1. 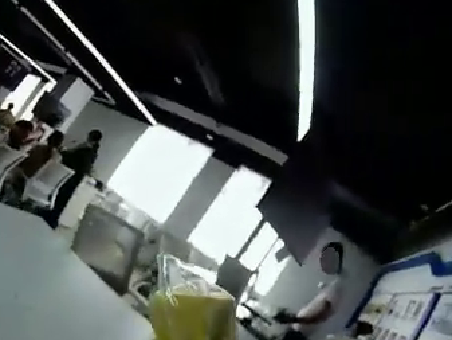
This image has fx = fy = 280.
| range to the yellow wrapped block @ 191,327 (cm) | 10 |
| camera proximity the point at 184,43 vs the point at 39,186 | point at 39,186 |
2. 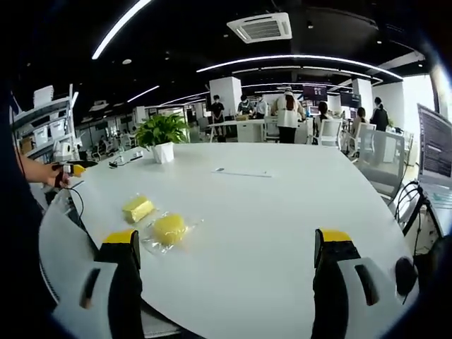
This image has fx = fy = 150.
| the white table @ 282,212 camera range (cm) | 37 |
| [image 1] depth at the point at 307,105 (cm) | 232 |
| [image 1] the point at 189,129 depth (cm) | 548 |
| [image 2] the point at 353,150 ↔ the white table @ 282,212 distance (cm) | 286 |
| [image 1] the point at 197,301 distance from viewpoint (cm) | 11 |
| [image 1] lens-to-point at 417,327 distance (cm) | 166 |
